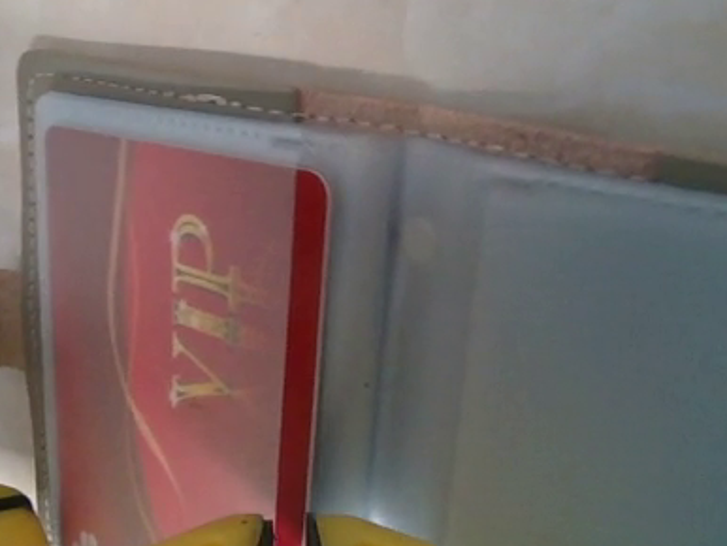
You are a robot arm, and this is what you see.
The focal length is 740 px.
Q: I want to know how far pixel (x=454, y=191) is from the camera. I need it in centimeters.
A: ~8.6 centimeters.
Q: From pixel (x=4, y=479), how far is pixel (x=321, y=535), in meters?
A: ~0.112 meters.
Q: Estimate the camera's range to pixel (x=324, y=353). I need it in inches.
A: ~3.8 inches.
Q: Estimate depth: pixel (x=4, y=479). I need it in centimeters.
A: ~16.1 centimeters.
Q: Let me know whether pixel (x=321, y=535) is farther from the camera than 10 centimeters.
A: No.
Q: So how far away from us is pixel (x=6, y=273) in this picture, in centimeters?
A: ~13.7 centimeters.
